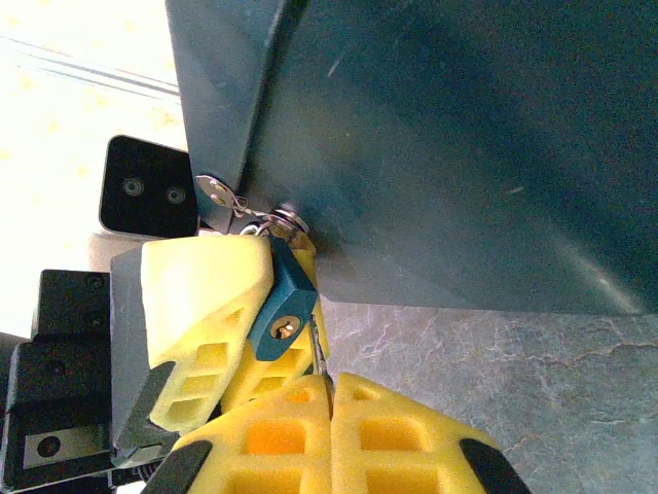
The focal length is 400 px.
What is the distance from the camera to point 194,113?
79 millimetres

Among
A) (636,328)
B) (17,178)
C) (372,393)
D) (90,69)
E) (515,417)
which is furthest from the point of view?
(90,69)

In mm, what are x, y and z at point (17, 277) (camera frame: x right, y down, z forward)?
(-535, 57, 676)

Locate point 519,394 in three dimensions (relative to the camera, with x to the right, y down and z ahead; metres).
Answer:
(0.071, 0.057, 0.152)

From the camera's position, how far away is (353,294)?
0.455 ft

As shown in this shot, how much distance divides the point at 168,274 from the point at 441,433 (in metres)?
0.07

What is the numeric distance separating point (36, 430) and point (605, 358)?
0.585 ft

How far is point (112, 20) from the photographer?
64.8 cm

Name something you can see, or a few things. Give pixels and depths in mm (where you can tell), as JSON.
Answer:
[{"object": "padlock", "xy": [280, 308], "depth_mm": 98}, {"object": "key", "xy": [321, 362]}]

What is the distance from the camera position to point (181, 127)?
2.691 ft

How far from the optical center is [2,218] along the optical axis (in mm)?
683

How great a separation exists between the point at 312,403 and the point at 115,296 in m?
0.08

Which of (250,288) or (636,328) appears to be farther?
(636,328)

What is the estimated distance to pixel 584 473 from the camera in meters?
0.12

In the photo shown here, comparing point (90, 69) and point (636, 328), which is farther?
point (90, 69)

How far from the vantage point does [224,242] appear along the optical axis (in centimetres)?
10.3

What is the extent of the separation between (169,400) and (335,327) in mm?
229

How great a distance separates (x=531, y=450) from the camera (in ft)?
0.47
